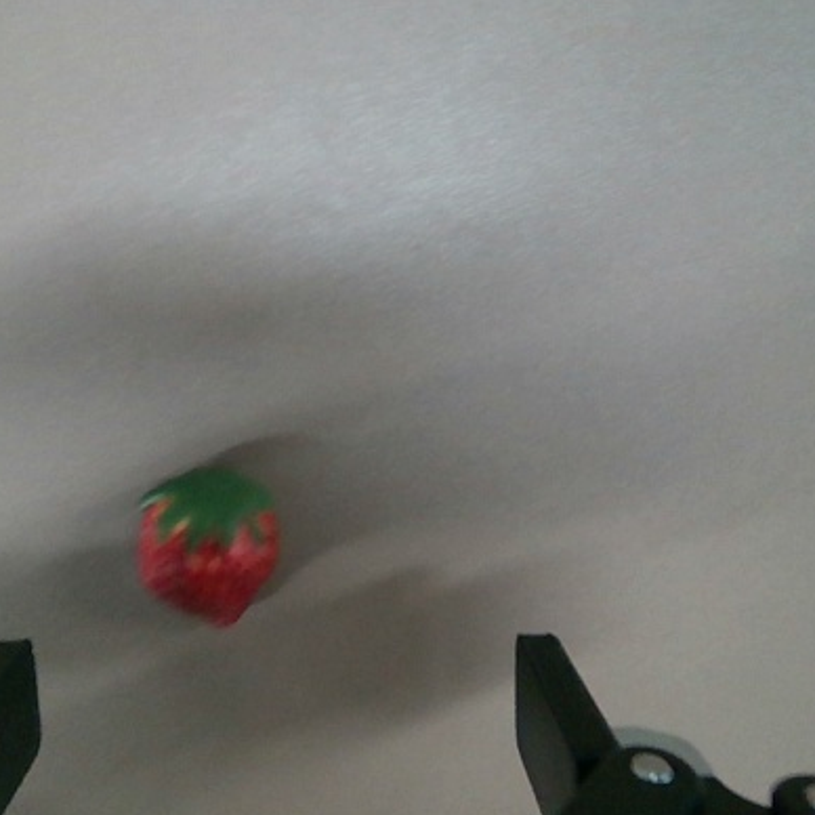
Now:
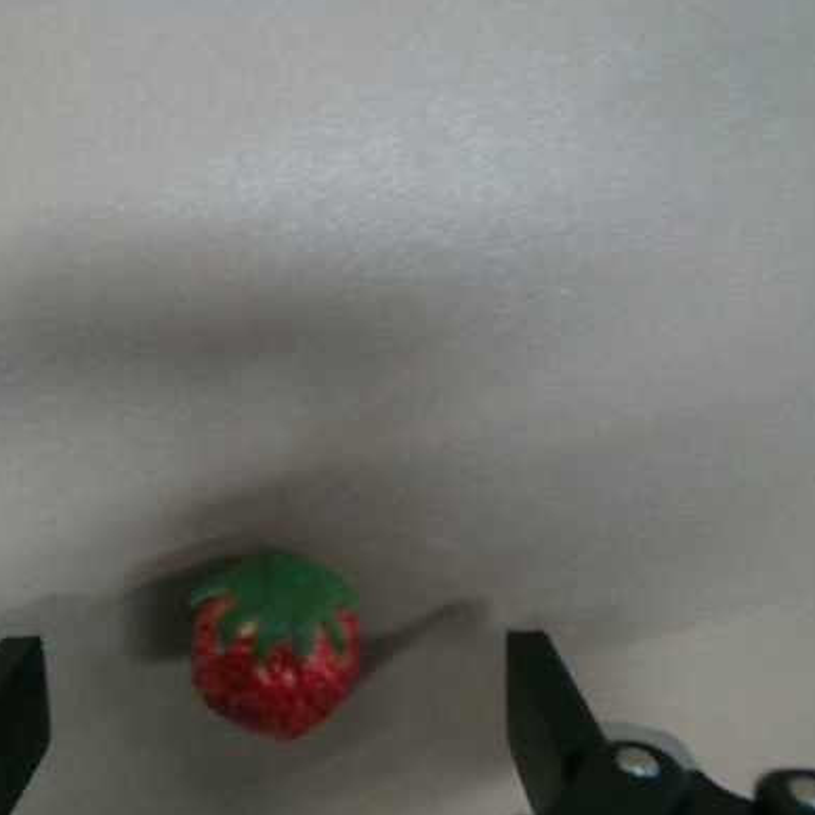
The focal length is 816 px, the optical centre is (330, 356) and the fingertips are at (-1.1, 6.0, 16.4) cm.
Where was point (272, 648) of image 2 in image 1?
[201, 541]
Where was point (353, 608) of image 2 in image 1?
[274, 509]
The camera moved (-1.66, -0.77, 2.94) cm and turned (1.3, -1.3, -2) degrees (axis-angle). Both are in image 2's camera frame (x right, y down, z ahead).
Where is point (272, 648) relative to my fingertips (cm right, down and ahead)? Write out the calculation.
In image 1: (201, 541)
Lens distortion: small
With the camera's turn undone = (201, 541) rotated by (-1.3, 1.3, 2) degrees = (213, 556)
Shift in y = 556 - 648 = -92 px
Pixels from centre = 556 - 356 = 200 px
Depth = (focal length * move down - pixels from centre * move ahead) / shift = (816 * (-0.77) - 200 * 2.94) / (-92) = (-628.32 - 588) / (-92) = -1216.32 / (-92) = 13.2 cm
Right of the camera = (x - centre x) * depth / focal length = (272 - 330) * 13.2 / 816 = -0.9 cm
Down from the camera = (y - centre y) * depth / focal length = (648 - 356) * 13.2 / 816 = 4.7 cm
Offset = (right, down, depth) - fingertips = (-0.9, 4.7, 13.2) - (-1.1, 6.0, 16.4) = (0.2, -1.3, -3.2) cm
Would the fingertips close on that exact spot? maybe
